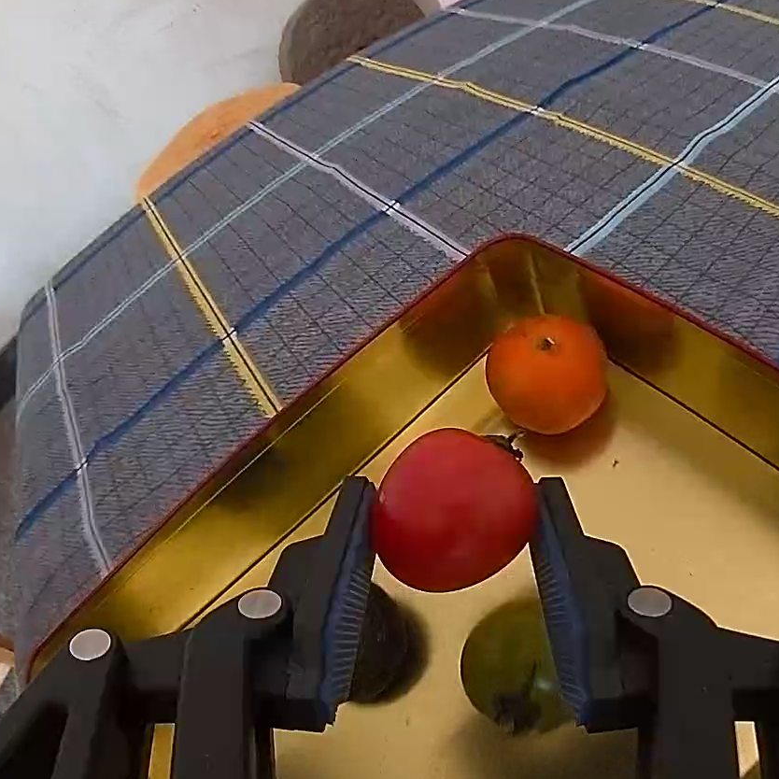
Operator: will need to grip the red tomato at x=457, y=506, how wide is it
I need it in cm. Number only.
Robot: 3.4
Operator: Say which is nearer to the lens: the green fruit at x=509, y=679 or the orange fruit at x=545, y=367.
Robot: green fruit
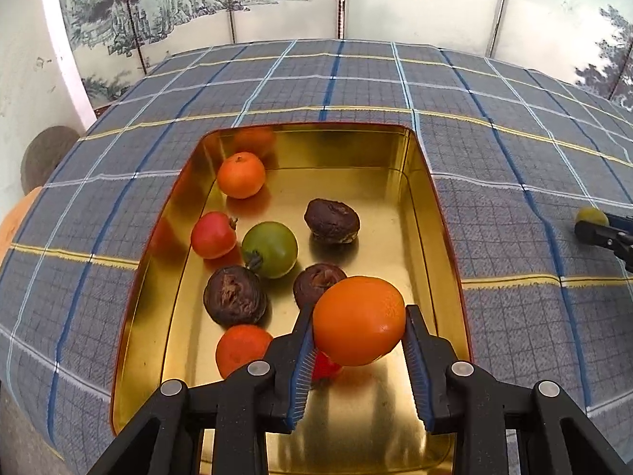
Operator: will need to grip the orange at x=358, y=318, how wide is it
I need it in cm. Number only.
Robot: 3.3
